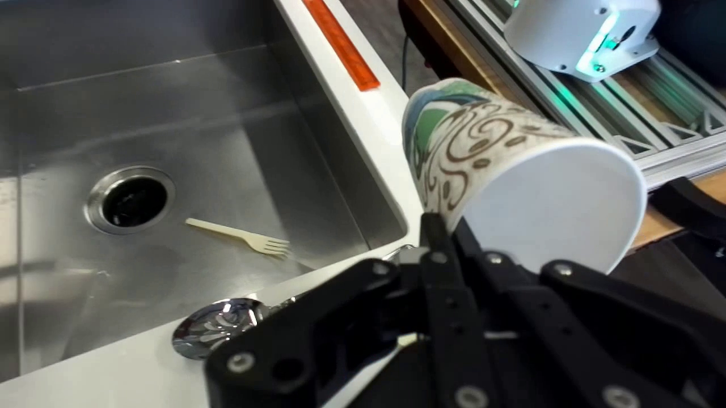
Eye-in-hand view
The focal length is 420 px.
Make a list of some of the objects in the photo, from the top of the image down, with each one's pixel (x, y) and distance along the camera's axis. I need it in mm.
orange plastic strip: [356, 67], 543 mm
stainless steel sink: [161, 161], 655 mm
beige plastic fork: [263, 244], 582 mm

